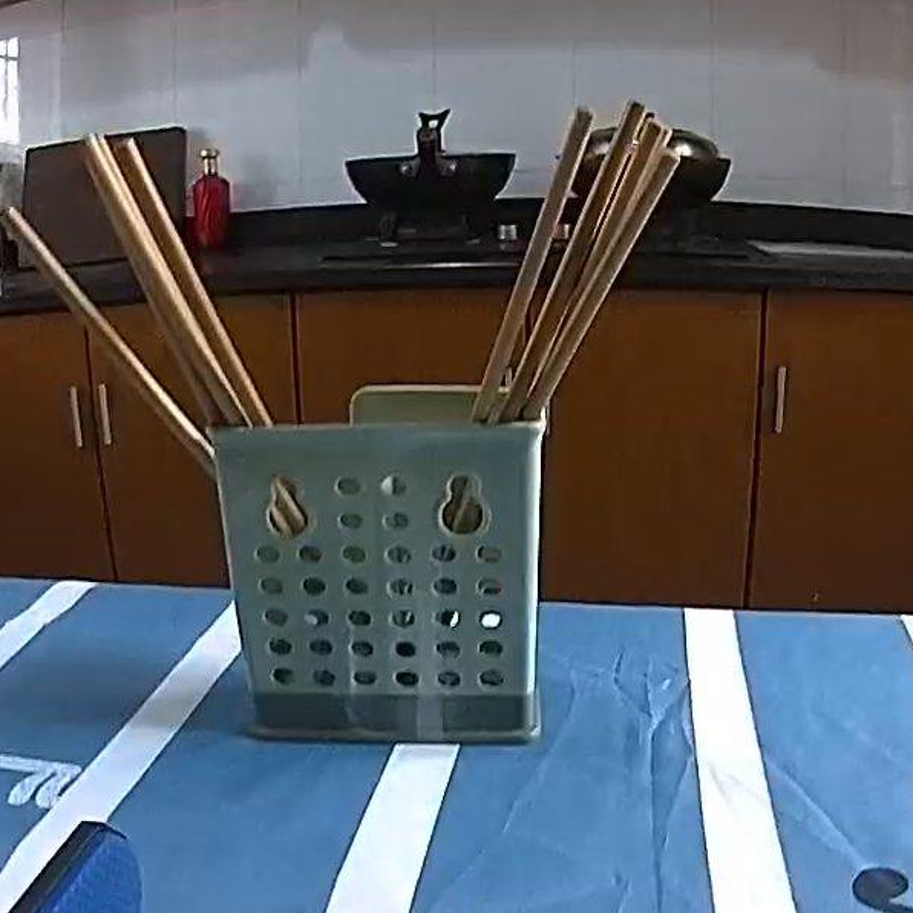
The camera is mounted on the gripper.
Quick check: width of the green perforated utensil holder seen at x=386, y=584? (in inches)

4.8

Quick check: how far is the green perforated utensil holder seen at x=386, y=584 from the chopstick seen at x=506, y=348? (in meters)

0.106

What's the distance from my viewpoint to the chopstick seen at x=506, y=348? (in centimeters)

32.6

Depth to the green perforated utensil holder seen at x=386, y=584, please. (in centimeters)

37.0

